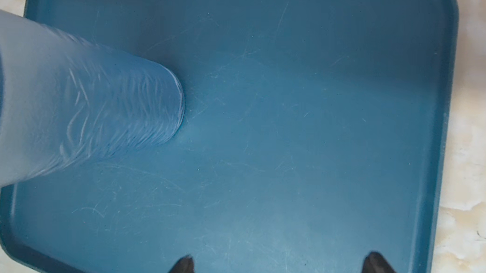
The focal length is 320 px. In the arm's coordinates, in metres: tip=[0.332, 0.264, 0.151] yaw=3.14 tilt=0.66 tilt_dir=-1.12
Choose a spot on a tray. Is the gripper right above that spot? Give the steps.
Tray: at (292, 179)
Where the gripper would land: (337, 191)
Offset right in the picture: about -0.031 m
Offset up in the picture: about 0.007 m
Picture right, in the arm's axes = (cos(yaw), sin(yaw)) = (cos(3.14), sin(3.14)) = (-1.000, 0.002)
Picture up, in the arm's axes = (-sin(yaw), cos(yaw)) = (-0.002, -1.000)
Move = offset right * picture right + offset up * picture up = -0.031 * (-1.000, 0.002) + 0.007 * (-0.002, -1.000) = (0.031, -0.007) m
Target = tip + move = (0.332, 0.264) + (0.031, -0.007) = (0.363, 0.257) m
Distance to move = sqrt(0.031^2 + (-0.007)^2) = 0.032 m
Lined up (within 0.02 m)? 0.032 >= 0.02, so no
